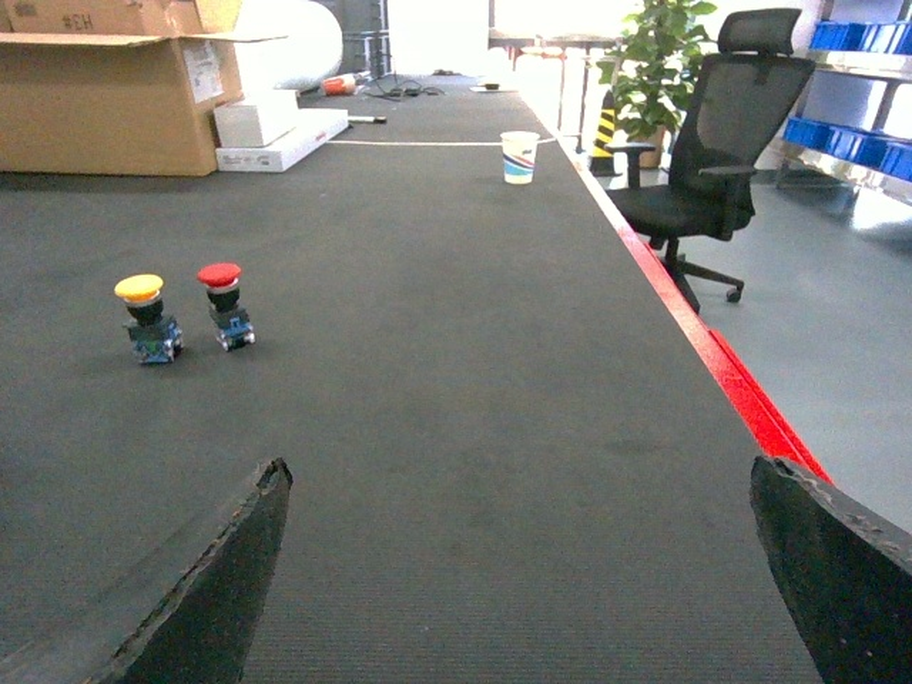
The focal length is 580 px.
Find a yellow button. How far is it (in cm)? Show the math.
Location: (137, 288)
Edge pixels: (114, 287), (160, 287)
Size in pixels = 160 − 114 = 46 px
Real size ≈ 4.1 cm
Depth = focal length × real size ÷ size in pixels = 580 × 4.1 ÷ 46 = 51.7 cm
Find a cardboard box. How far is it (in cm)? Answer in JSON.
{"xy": [318, 127], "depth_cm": 138.9}
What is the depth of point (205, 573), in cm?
7.3
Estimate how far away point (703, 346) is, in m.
0.588
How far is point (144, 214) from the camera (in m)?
0.950
